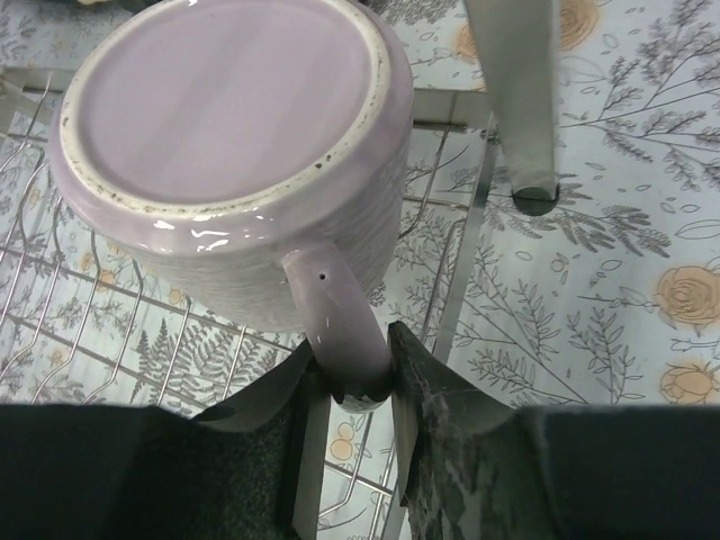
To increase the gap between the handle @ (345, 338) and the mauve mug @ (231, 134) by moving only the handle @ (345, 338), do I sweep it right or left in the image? Right
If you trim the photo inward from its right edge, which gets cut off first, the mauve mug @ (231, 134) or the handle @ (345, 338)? The handle
